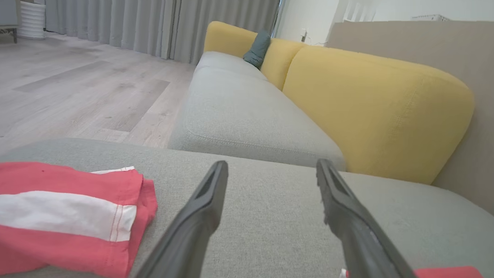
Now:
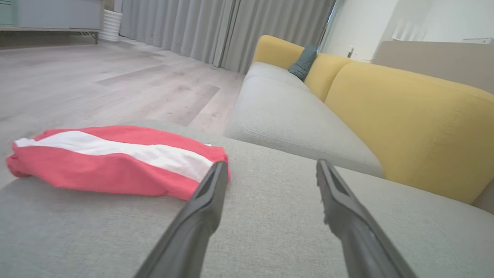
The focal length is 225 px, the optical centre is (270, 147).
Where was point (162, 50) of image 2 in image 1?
[99, 45]
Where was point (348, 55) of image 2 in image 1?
[302, 39]
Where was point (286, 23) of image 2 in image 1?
[236, 7]
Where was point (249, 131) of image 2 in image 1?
[196, 135]
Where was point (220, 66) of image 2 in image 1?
[168, 57]
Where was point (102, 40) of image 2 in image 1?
[23, 37]
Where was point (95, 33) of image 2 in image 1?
[14, 30]
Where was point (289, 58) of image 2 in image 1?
[242, 45]
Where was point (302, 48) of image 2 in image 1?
[255, 34]
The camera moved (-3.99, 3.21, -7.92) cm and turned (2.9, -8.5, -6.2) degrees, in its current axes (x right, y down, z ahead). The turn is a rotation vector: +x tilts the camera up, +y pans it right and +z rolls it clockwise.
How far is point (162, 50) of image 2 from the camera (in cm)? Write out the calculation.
Same point in image 1: (99, 45)
Lens distortion: too large to triangulate
Depth by eye ≈ 339.5 cm
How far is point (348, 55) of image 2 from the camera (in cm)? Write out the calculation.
Same point in image 1: (302, 39)
Lens distortion: small
Corrected for the turn = (302, 39) rotated by (-2.9, 8.5, 6.2) degrees = (347, 55)
Shift in x = 347 − 348 = -1 px, too small to triangulate
Depth by eye ≈ 237.9 cm
